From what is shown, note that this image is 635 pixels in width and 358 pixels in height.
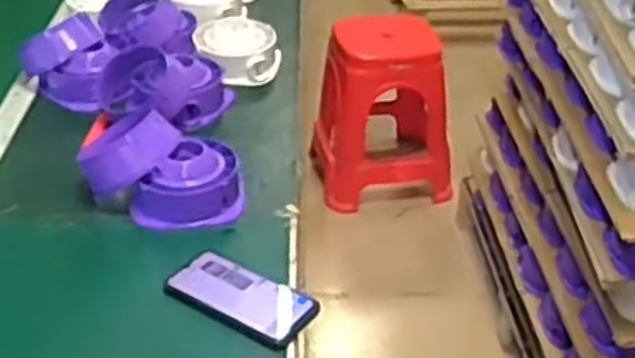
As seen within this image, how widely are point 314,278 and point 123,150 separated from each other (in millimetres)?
1341

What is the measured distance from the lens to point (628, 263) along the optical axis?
52.84 inches

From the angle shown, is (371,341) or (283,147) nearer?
(283,147)

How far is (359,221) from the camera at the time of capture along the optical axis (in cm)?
252.8

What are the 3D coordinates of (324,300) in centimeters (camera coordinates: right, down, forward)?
(1.9, 31.2, 231.4)

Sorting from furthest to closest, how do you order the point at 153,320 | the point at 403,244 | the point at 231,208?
the point at 403,244, the point at 231,208, the point at 153,320

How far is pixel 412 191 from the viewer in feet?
8.408

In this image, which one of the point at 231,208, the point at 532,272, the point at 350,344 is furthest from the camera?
the point at 350,344

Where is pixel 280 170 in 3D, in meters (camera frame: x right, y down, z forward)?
(-0.049, -0.012, 1.220)

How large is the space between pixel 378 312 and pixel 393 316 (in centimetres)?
4.2

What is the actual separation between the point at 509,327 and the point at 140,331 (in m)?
1.300

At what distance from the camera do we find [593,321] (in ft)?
5.110

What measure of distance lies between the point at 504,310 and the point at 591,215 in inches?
25.80

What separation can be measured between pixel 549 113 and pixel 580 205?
28.5cm

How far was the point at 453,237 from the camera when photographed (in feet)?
7.905

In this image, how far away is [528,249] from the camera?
185.8 centimetres

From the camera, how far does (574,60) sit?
153.3 centimetres

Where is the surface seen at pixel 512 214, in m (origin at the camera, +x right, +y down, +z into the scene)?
(0.439, 0.080, 1.999)

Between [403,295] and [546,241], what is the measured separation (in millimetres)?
551

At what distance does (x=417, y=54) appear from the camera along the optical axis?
2381mm

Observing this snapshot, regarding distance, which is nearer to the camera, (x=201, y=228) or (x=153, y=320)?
(x=153, y=320)

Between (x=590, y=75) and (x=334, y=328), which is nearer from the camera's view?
(x=590, y=75)

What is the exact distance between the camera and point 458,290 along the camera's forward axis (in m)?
2.211
